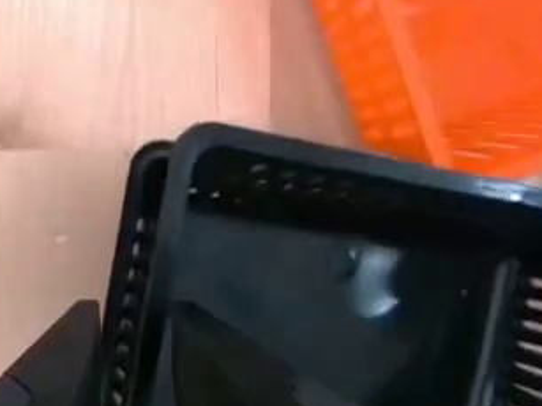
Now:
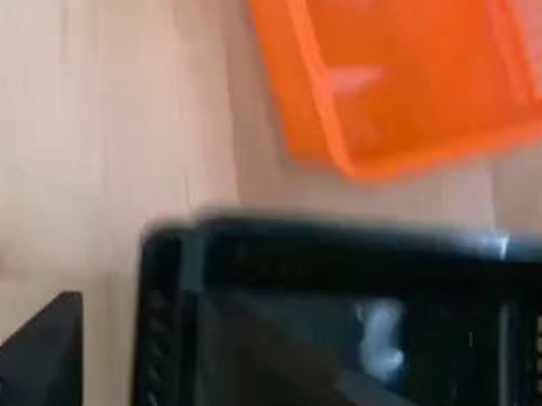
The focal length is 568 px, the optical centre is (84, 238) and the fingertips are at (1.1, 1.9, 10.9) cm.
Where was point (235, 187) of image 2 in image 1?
[266, 51]
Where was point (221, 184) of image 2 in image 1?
[252, 46]
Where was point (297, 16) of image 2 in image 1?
out of view
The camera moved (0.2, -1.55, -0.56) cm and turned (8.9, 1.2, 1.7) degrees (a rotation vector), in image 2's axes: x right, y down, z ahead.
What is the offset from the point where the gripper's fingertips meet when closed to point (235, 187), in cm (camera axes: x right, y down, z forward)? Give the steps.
Match in image 1: (266, 51)
Lens distortion: small
With the camera's turn undone = (266, 51) rotated by (-8.9, -1.2, -1.7) degrees = (242, 141)
Disparity in y = 141 - 187 = -46 px
Pixels from centre = 141 - 238 = -97 px
Depth = (focal length * move down - pixels from centre * move ahead) / disparity = (568 * (-1.55) - (-97) * (-0.56)) / (-46) = (-880.4 - 54.32) / (-46) = -934.72 / (-46) = 20.3 cm
Right of the camera = (x - centre x) * depth / focal length = (235 - 84) * 20.3 / 568 = 5.4 cm
Down from the camera = (y - centre y) * depth / focal length = (187 - 238) * 20.3 / 568 = -1.8 cm
Offset = (right, down, depth) - fingertips = (5.4, -1.8, 20.3) - (1.1, 1.9, 10.9) = (4.3, -3.7, 9.4) cm
Is that point where the fingertips would close? no
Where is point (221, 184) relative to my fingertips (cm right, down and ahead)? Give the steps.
Match in image 1: (252, 46)
Lens distortion: small
With the camera's turn undone = (252, 46) rotated by (-8.9, -1.2, -1.7) degrees = (229, 136)
Disparity in y = 136 - 184 = -48 px
Pixels from centre = 136 - 238 = -102 px
Depth = (focal length * move down - pixels from centre * move ahead) / disparity = (568 * (-1.55) - (-102) * (-0.56)) / (-48) = (-880.4 - 57.12) / (-48) = -937.52 / (-48) = 19.5 cm
Right of the camera = (x - centre x) * depth / focal length = (221 - 84) * 19.5 / 568 = 4.7 cm
Down from the camera = (y - centre y) * depth / focal length = (184 - 238) * 19.5 / 568 = -1.9 cm
Offset = (right, down, depth) - fingertips = (4.7, -1.9, 19.5) - (1.1, 1.9, 10.9) = (3.6, -3.8, 8.6) cm
Is that point where the fingertips would close? no
